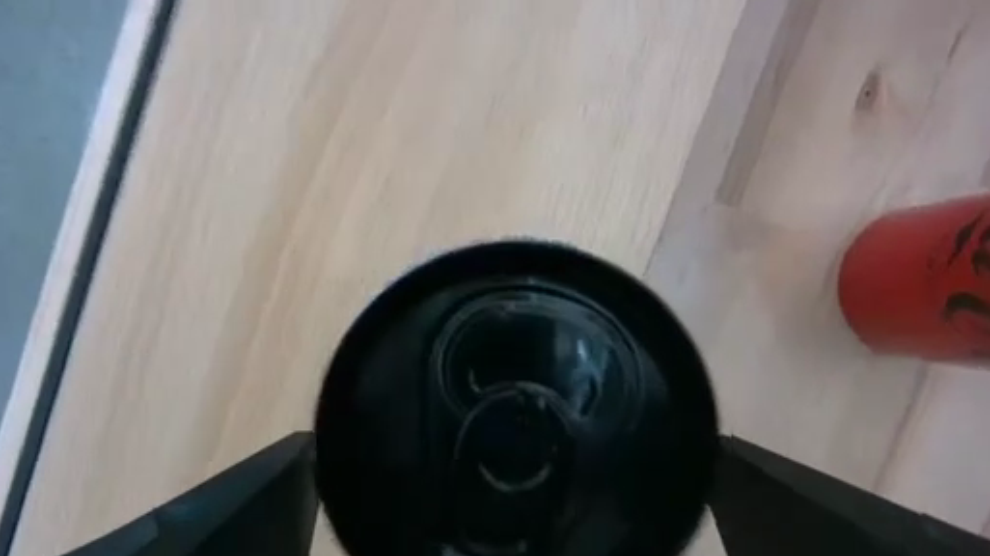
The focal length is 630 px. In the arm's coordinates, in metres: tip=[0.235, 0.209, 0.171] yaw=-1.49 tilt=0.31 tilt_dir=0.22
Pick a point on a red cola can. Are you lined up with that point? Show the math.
Red cola can: at (958, 265)
Going straight down, the gripper lands at: (502, 389)
Error right in the image ≈ 0.152 m
Error up in the image ≈ 0.044 m
Image right, in the arm's axes = (cos(yaw), sin(yaw)) = (cos(-1.49), sin(-1.49)) = (0.081, -0.997)
Image up, in the arm's axes = (-sin(yaw), cos(yaw)) = (0.997, 0.081)
Move = error right * image right + error up * image up = 0.152 * (0.081, -0.997) + 0.044 * (0.997, 0.081) = (0.056, -0.148) m
New position = tip + move = (0.235, 0.209) + (0.056, -0.148) = (0.291, 0.061) m
Distance to move = sqrt(0.056^2 + (-0.148)^2) = 0.158 m
Lined up (within 0.02 m)? 0.158 >= 0.02, so no
